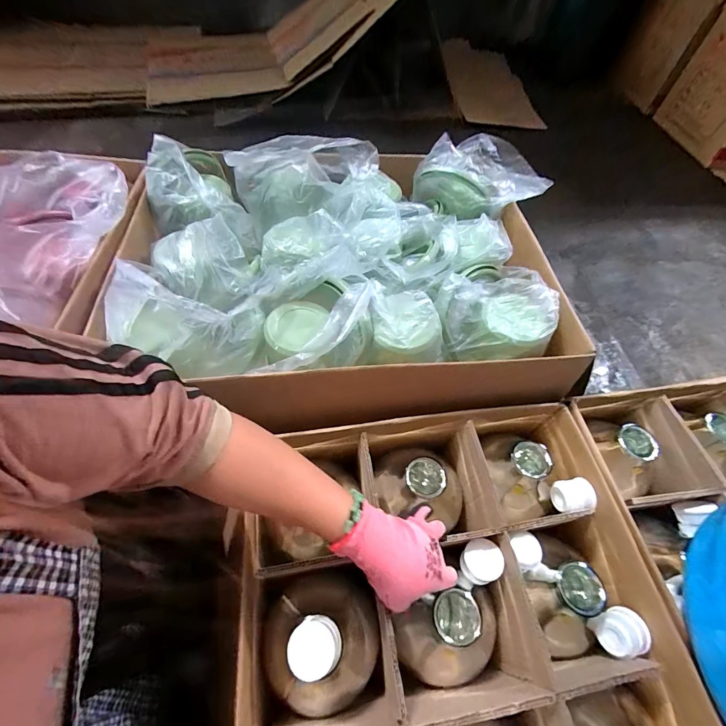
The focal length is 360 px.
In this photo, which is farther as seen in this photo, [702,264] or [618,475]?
[702,264]

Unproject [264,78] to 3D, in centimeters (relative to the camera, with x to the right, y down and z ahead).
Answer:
(-42.4, -122.9, 155.7)

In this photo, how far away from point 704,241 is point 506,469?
1.448 m

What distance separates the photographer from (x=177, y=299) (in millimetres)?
420

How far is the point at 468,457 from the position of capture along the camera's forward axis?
0.504 metres

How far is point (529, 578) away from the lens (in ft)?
1.457

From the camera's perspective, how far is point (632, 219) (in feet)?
4.378

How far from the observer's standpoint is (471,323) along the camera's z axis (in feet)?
1.757

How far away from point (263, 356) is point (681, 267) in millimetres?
1439

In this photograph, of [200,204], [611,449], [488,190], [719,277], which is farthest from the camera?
[719,277]

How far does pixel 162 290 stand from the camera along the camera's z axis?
42.2 cm

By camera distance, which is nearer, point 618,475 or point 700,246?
point 618,475

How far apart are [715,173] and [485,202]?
5.811 ft

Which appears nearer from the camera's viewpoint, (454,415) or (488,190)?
(454,415)

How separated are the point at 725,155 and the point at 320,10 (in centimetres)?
186.5

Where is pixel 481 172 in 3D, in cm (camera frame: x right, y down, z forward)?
(21.2, -34.3, 64.8)

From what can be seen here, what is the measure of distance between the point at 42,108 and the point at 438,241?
1774 millimetres

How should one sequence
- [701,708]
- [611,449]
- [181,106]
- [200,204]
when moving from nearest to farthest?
[701,708]
[611,449]
[200,204]
[181,106]

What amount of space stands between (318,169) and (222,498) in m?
0.502

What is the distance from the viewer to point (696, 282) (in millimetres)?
1181

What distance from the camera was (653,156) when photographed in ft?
5.251

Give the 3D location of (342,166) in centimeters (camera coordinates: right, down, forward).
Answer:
(-3.9, -37.7, 69.2)

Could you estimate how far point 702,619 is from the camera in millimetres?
371
